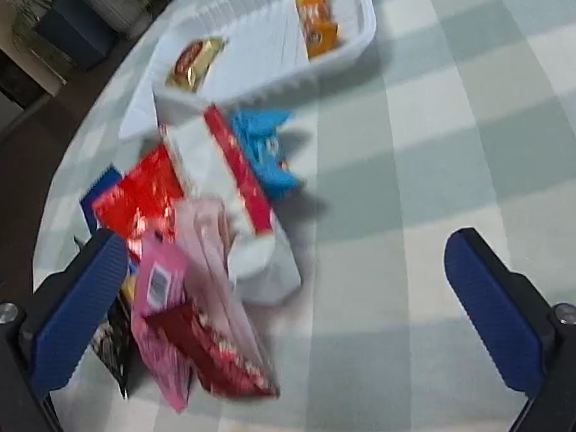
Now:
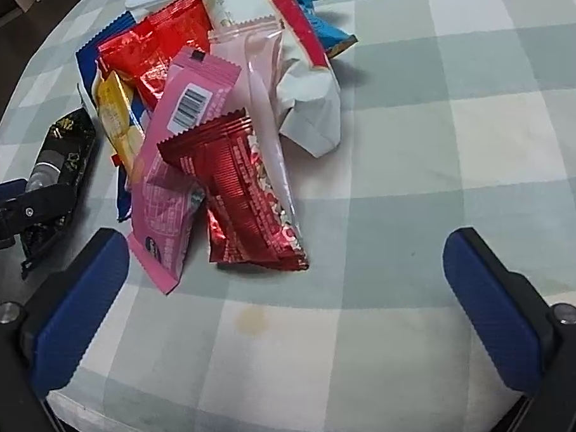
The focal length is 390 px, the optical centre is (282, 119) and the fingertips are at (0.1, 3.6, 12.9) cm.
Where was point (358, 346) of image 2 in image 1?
out of view
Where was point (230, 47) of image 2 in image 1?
[185, 222]
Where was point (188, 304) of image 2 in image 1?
[194, 421]
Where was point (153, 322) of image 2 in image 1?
out of view
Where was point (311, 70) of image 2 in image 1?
[254, 238]
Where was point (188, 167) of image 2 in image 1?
[164, 337]
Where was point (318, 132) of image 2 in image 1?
[273, 284]
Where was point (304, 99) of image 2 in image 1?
[245, 274]
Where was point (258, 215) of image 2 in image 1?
[223, 369]
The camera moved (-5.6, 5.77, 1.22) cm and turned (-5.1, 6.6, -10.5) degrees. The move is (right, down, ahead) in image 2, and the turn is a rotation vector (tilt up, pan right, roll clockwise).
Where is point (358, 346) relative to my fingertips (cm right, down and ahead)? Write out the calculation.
Same point in image 1: out of view, so can't triangulate
Depth ≈ 12.9 cm
Right of the camera ≈ 2.9 cm
Down from the camera ≈ 8.7 cm
From the fingertips = (right, down, depth) - fingertips = (2.9, 8.7, 12.9) - (0.1, 3.6, 12.9) = (2.8, 5.1, 0.0) cm
Between the fingers? no
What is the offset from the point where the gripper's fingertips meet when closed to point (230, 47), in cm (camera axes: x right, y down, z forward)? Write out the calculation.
Same point in image 1: (185, 222)
Lens distortion: small
Without the rotation = (185, 222) rotated by (5.1, -6.6, 10.5) degrees = (123, 165)
Parallax in y = 165 - 47 = 118 px
Pixels from centre = 165 - 119 = 46 px
Depth = (focal length · move down - pixels from centre · move ahead) / parallax = (390 · 5.77 - 46 · 1.22) / 118 = (2250.3 - 56.12) / 118 = 2194.18 / 118 = 18.6 cm
Right of the camera = (x - centre x) · depth / focal length = (230 - 282) · 18.6 / 390 = -2.5 cm
Down from the camera = (y - centre y) · depth / focal length = (47 - 119) · 18.6 / 390 = -3.4 cm
From the fingertips = (right, down, depth) - fingertips = (-2.5, -3.4, 18.6) - (0.1, 3.6, 12.9) = (-2.6, -7.0, 5.7) cm
Between the fingers? no
